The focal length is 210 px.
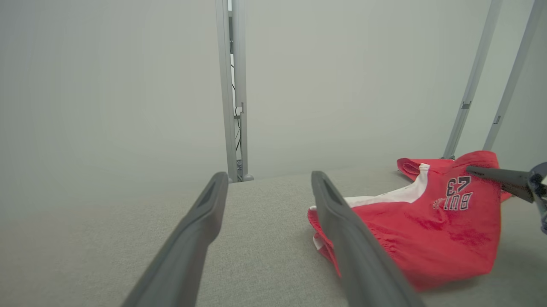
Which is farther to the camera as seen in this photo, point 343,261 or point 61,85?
point 61,85

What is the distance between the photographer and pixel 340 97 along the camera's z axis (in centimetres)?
71.9

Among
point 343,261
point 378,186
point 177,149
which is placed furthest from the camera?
point 177,149

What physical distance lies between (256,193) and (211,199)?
335 millimetres

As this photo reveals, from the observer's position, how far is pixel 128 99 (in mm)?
535

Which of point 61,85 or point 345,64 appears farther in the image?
point 345,64

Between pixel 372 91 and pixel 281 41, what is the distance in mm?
371

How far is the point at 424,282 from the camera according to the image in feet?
0.701

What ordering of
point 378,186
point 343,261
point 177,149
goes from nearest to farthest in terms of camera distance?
point 343,261, point 378,186, point 177,149

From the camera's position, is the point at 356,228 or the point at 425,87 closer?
the point at 356,228

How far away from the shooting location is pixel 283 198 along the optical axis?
1.286 feet

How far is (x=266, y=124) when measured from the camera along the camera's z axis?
68.8 cm

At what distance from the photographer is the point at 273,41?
0.587 metres

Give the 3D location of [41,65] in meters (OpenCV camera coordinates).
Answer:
(-0.523, -0.190, 0.446)

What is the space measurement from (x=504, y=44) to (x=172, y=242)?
47.96 inches

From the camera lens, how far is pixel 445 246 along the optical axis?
246 millimetres

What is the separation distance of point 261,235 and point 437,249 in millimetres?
215

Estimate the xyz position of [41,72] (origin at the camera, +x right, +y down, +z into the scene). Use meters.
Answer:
(-0.527, -0.175, 0.450)

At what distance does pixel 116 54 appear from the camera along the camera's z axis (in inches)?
19.41

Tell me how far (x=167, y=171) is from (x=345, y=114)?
613mm

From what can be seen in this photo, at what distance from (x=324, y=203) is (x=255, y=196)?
0.330m

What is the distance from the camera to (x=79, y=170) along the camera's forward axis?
55.6 centimetres

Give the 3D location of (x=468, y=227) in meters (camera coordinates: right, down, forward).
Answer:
(0.247, 0.100, 0.256)
